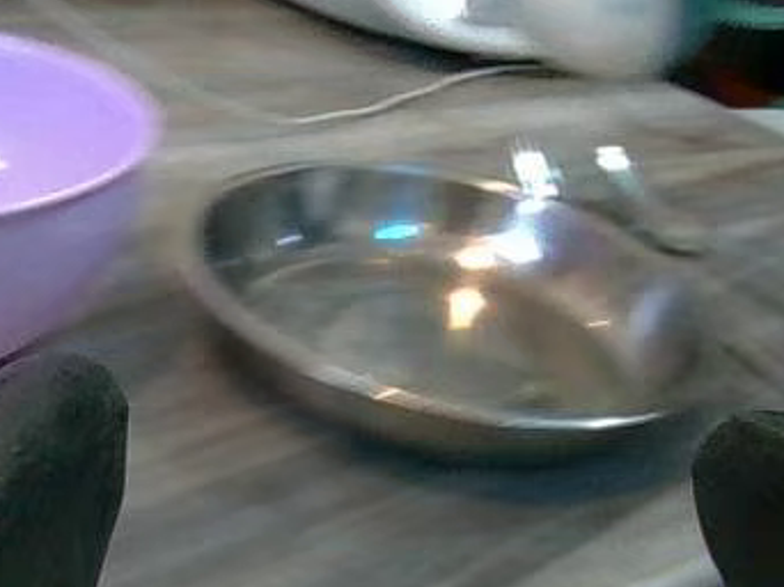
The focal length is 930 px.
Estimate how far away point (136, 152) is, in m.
0.222
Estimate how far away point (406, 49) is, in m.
0.659
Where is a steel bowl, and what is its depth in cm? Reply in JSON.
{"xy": [459, 319], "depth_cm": 31.0}
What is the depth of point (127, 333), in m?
0.274
